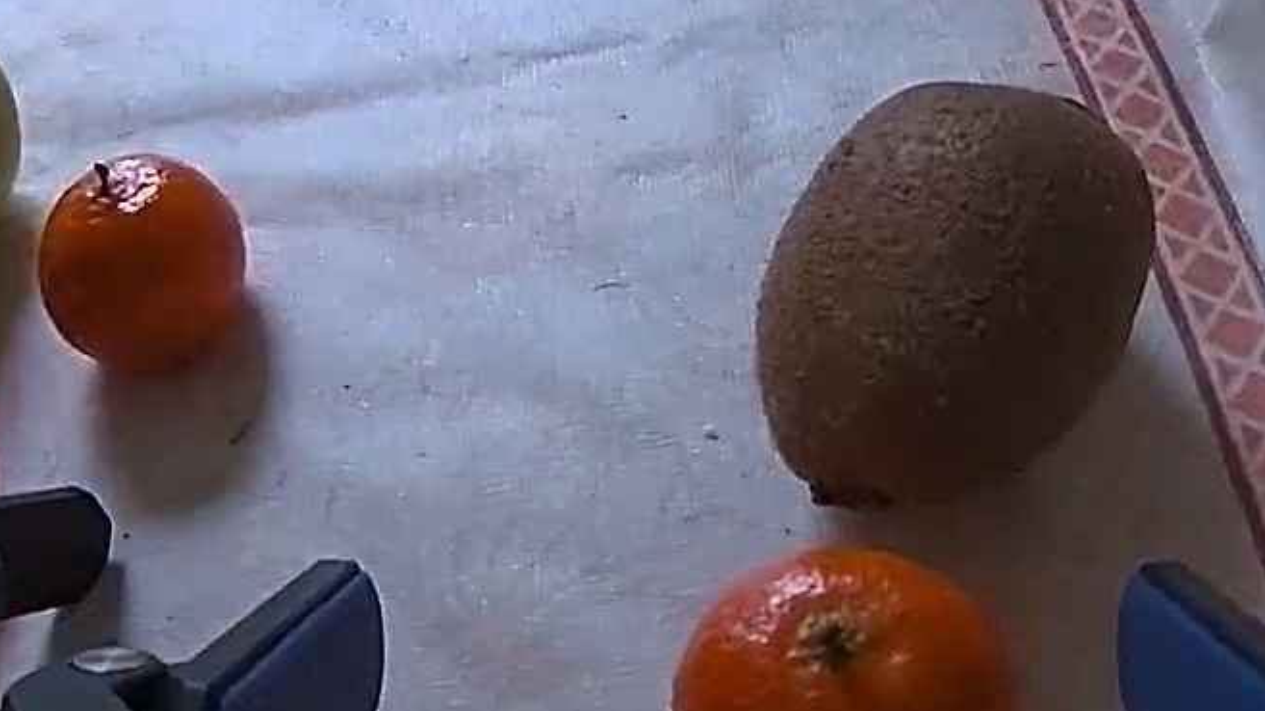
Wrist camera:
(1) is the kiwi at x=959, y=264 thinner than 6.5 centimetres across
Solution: yes
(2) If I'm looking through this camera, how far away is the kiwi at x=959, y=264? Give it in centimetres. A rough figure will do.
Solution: That's 17 centimetres.
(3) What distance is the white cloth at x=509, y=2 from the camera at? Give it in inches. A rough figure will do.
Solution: About 11 inches.
